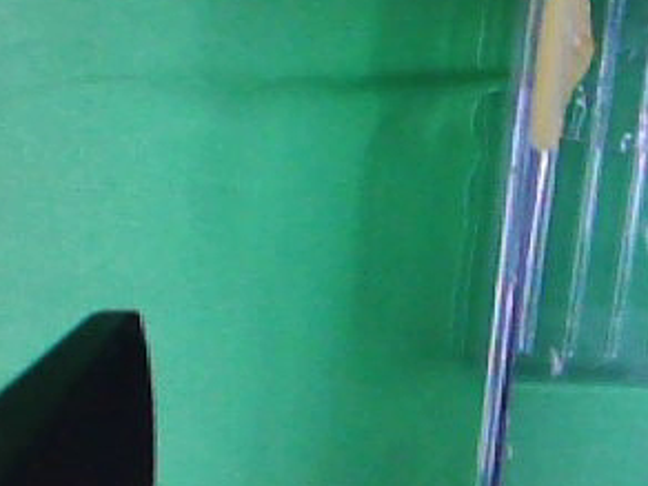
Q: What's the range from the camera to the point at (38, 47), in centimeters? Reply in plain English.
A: Measured from the camera, the point at (38, 47) is 24.2 cm away.
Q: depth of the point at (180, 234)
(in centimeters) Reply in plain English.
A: From the lens, the point at (180, 234) is about 26.1 cm away.
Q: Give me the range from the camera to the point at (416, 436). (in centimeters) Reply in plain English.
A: Relative to the camera, the point at (416, 436) sits at a depth of 28.5 cm.
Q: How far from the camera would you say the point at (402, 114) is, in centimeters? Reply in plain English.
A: The range from the camera to the point at (402, 114) is 25.0 cm.
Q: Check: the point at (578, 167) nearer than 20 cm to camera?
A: no
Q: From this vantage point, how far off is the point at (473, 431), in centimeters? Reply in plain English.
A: The distance from the camera to the point at (473, 431) is 28.5 cm.
